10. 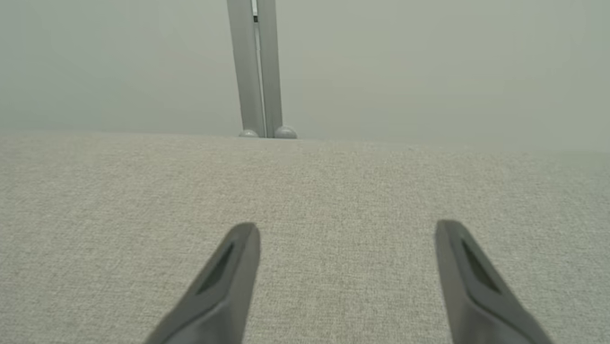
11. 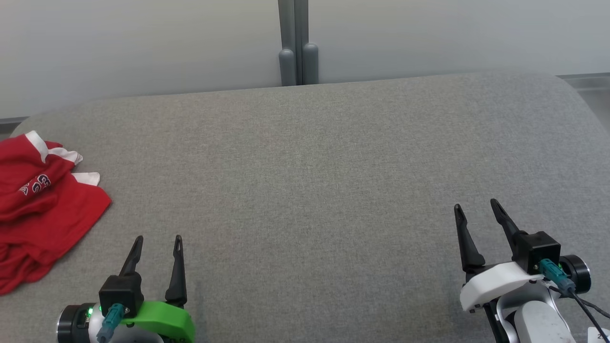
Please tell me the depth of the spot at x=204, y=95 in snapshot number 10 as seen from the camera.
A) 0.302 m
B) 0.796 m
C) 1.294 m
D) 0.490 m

B

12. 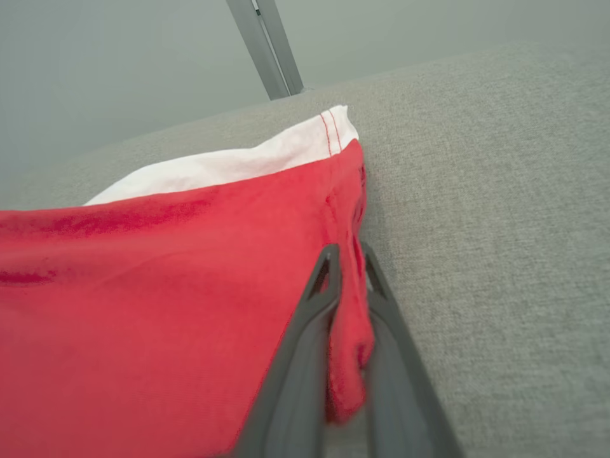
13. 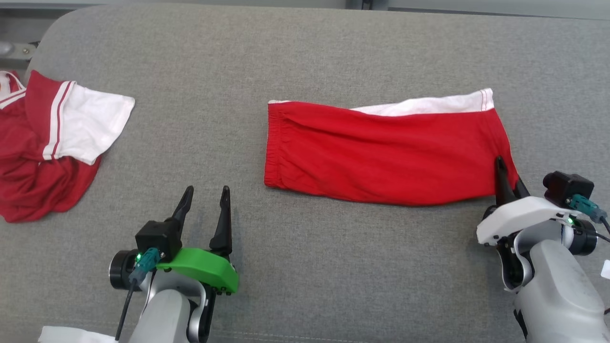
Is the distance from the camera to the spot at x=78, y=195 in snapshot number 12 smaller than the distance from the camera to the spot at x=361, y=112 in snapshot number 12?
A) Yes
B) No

B

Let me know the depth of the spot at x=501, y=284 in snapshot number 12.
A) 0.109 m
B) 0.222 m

A

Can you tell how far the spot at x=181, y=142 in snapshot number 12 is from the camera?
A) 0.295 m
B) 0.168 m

A

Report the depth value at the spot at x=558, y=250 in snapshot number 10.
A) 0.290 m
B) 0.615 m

A

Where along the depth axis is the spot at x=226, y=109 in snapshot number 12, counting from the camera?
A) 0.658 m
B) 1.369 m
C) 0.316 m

A

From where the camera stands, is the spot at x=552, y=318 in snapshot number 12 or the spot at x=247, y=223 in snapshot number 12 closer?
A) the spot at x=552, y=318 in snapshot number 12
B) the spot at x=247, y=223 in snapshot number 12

A

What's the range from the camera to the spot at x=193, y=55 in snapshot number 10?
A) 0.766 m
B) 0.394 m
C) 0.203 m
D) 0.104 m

A

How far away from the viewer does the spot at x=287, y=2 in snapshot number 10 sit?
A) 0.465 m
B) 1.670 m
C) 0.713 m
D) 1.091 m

C

